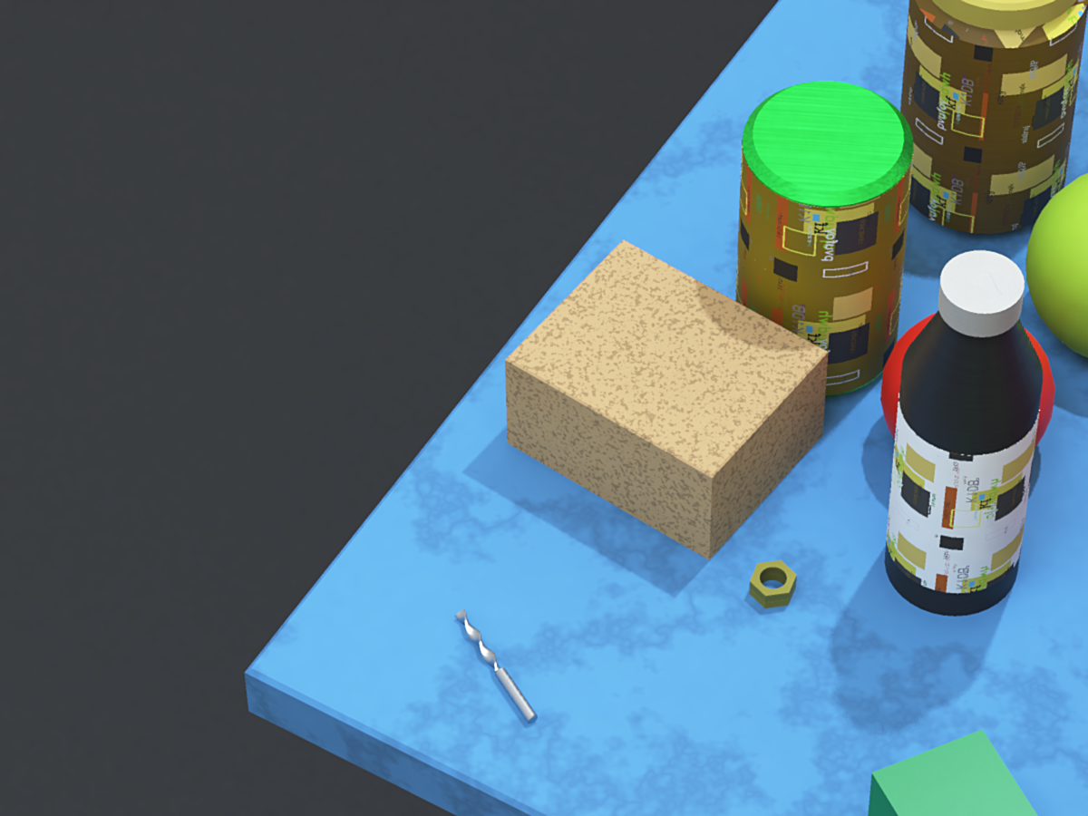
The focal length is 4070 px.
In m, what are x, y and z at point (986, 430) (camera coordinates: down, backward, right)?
(0.008, -1.483, 0.161)

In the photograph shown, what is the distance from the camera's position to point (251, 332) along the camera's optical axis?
267.4 cm

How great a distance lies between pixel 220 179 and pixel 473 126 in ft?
0.582

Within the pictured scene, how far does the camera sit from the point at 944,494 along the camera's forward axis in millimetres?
1514

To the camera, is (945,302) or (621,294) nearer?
(945,302)

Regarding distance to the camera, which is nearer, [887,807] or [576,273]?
[887,807]

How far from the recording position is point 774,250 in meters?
1.577

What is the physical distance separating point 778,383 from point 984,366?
0.127 meters

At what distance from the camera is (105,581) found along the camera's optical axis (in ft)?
8.349

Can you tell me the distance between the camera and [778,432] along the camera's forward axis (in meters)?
1.583

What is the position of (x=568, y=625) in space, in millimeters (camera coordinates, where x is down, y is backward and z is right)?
(84, -1569, 9)

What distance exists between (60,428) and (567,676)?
1.120 meters

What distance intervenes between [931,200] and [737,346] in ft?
0.467

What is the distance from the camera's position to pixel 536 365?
158.3 cm

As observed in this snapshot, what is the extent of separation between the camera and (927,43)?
1623mm

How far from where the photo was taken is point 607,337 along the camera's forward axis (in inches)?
62.67

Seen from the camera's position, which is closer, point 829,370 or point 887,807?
point 887,807
